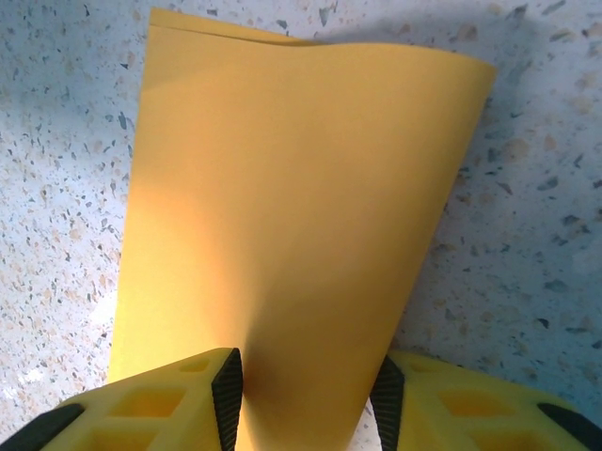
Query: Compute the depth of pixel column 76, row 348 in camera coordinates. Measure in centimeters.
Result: 14.8 centimeters.
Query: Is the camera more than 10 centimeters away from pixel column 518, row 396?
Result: Nope.
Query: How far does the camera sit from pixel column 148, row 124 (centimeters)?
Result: 10.8 centimeters.
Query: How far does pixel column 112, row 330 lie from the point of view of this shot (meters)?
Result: 0.136 meters.
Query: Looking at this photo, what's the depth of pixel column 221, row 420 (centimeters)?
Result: 7.7 centimeters.
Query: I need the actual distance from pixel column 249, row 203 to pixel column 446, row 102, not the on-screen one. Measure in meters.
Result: 0.053 meters.
